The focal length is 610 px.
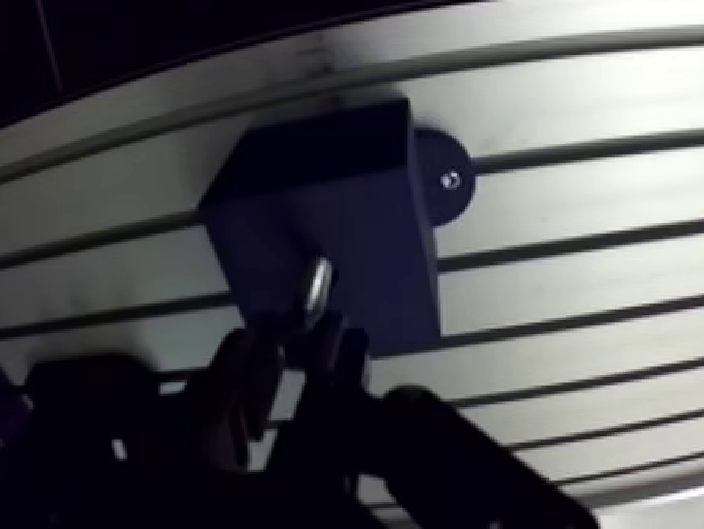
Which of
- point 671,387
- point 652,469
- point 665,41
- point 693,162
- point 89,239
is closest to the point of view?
point 665,41

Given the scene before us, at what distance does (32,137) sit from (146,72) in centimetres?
7.5

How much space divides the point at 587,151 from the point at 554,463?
0.739ft

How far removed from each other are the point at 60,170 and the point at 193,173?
0.07 meters

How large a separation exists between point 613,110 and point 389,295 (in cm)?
13.0

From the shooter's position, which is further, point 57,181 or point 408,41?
point 57,181

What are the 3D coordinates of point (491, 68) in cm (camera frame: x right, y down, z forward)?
(5.7, -8.2, 24.1)

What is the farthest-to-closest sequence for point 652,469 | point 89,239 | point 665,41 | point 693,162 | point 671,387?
point 652,469, point 671,387, point 89,239, point 693,162, point 665,41

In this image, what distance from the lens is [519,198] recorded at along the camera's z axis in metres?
0.27

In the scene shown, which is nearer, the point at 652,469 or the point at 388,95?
the point at 388,95

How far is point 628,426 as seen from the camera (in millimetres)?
362

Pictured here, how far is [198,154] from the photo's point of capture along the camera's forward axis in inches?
10.82

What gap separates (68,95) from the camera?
0.27 metres

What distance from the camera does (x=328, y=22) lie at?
23.8 cm

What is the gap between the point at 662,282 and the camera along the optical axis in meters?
0.29

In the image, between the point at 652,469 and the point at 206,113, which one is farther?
the point at 652,469

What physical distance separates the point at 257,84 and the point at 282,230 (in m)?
0.08

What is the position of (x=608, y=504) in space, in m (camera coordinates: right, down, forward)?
(0.188, 0.179, 0.397)

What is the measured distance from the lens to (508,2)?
0.22 metres

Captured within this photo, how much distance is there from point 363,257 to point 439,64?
9.5 centimetres

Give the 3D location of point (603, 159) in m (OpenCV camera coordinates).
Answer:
(0.115, -0.049, 0.259)

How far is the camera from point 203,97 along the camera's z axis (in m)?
0.26

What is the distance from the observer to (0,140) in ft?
0.90
